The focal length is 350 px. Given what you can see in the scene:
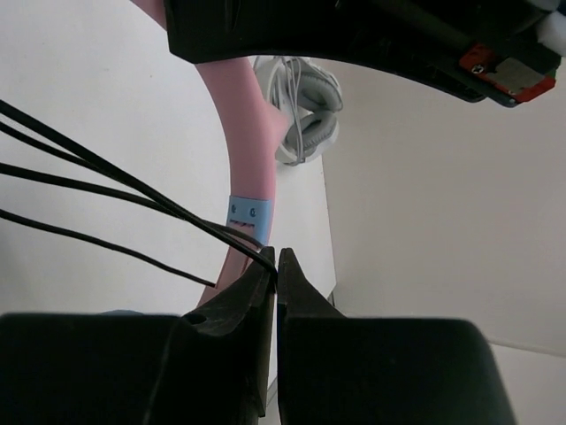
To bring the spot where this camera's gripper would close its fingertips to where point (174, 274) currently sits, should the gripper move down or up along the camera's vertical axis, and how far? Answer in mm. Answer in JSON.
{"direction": "down", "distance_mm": 67}

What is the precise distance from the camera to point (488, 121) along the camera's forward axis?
2.162 ft

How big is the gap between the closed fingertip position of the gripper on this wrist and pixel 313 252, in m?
0.698

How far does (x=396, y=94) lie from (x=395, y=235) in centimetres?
32.7

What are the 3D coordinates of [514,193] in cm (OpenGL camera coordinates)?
(44.6, 3.3, -68.6)

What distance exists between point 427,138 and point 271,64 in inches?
14.21

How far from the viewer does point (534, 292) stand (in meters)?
0.740

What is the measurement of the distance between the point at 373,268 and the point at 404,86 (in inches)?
17.89

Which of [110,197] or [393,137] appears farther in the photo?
[393,137]

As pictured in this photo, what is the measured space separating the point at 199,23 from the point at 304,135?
0.534 metres

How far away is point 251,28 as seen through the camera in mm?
120

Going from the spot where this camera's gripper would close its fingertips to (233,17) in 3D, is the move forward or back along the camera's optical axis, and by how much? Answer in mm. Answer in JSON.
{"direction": "back", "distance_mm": 27}

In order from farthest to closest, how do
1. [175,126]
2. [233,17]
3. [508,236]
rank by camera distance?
[508,236]
[175,126]
[233,17]

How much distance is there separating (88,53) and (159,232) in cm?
21.0

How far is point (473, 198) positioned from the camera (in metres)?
0.725

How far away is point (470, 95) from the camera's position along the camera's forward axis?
8.9cm

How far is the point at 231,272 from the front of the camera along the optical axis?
17.3 cm

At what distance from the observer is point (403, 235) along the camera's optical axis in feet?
2.732

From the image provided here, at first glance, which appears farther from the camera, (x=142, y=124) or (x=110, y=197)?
(x=142, y=124)

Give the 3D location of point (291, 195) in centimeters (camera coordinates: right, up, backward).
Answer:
(0.1, 3.1, -72.8)

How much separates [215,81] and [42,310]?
0.997 feet

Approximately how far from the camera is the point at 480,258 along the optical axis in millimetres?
766

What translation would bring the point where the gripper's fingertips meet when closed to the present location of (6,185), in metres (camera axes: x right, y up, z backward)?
(-0.237, 0.040, -0.144)

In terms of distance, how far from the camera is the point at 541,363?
77.5 centimetres

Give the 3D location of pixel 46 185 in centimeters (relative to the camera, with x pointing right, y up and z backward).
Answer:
(-22.7, 2.3, -32.0)

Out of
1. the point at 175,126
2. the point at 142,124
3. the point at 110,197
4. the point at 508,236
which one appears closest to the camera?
the point at 110,197

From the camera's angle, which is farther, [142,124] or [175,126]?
[175,126]
